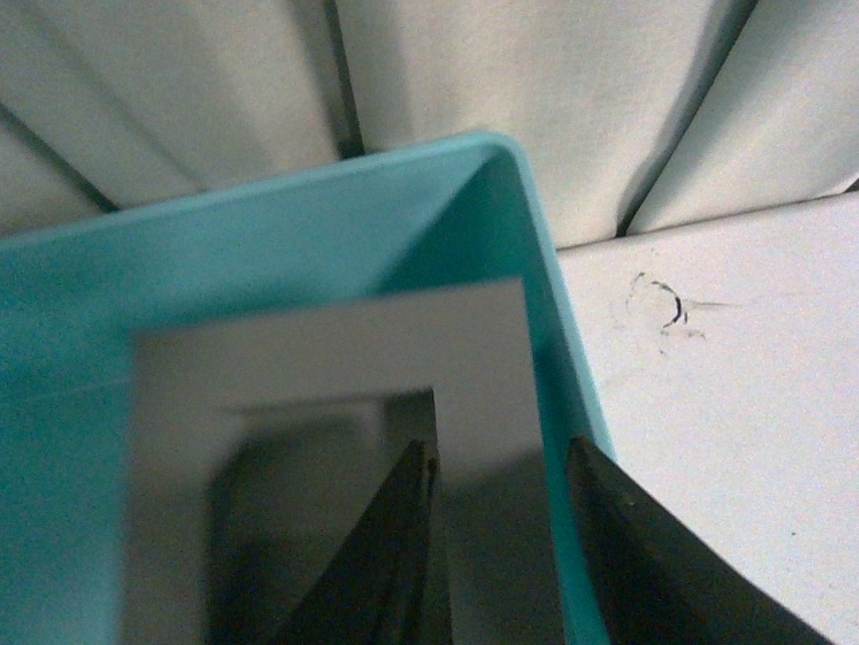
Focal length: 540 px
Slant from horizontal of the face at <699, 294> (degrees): 0
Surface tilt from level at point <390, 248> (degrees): 83
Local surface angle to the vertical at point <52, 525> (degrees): 88
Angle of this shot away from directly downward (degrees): 23
